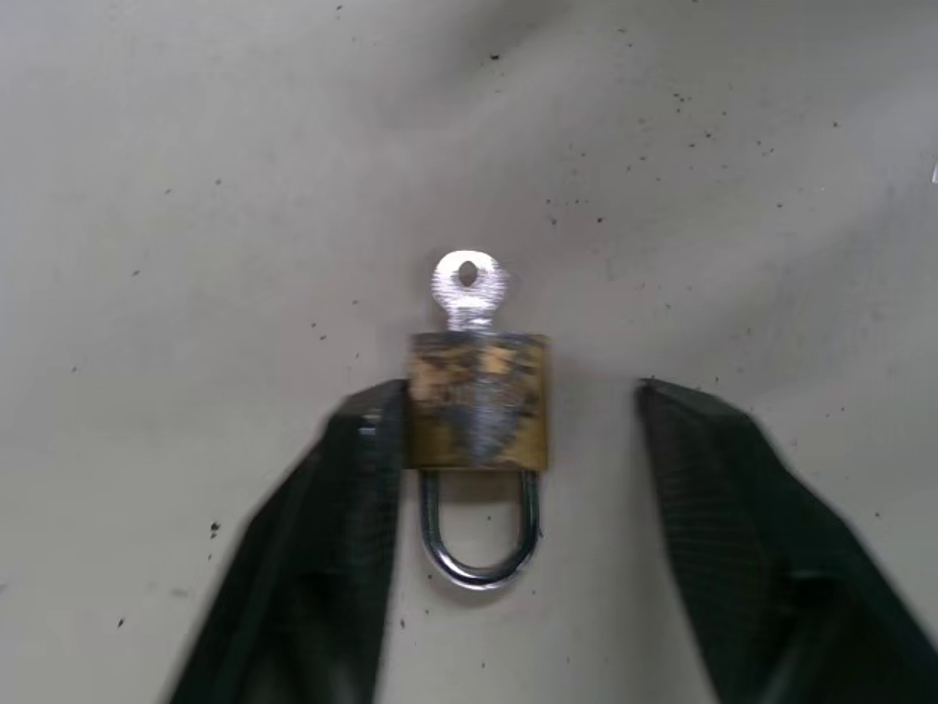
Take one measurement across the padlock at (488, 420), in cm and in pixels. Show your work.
Real span ≈ 2.3 cm
Endpoints: (409, 420), (547, 420)
Apparent span = 547 - 409 = 138 px
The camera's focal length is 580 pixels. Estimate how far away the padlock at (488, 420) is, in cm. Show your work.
Distance = focal length * real span / apparent span = 580 * 2.3 / 138 = 9.7 cm
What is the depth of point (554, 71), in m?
0.107
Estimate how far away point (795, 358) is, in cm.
9.4
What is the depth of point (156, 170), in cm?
10.5
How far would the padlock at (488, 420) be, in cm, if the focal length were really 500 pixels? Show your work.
Distance = focal length * real span / apparent span = 500 * 2.3 / 138 = 8.3 cm
